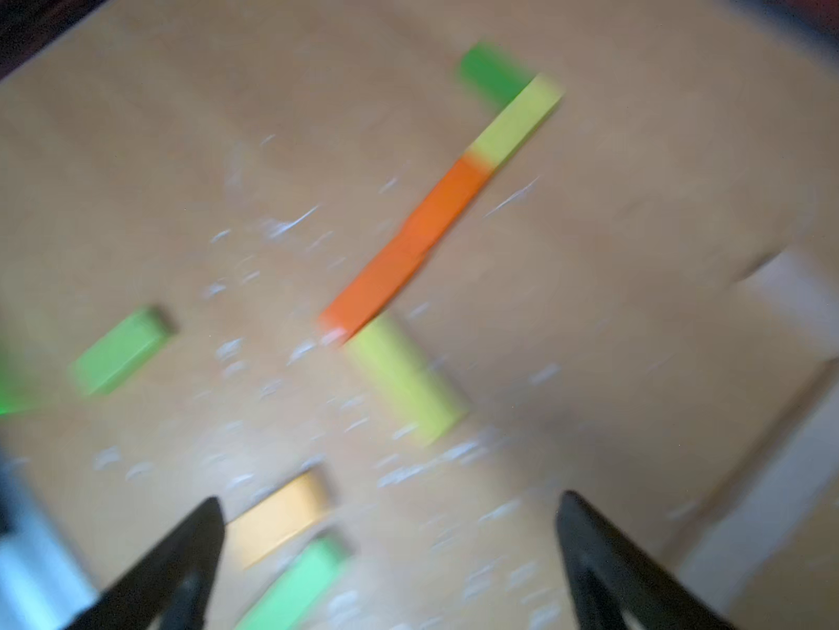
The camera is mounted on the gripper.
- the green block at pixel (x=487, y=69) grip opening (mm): 39
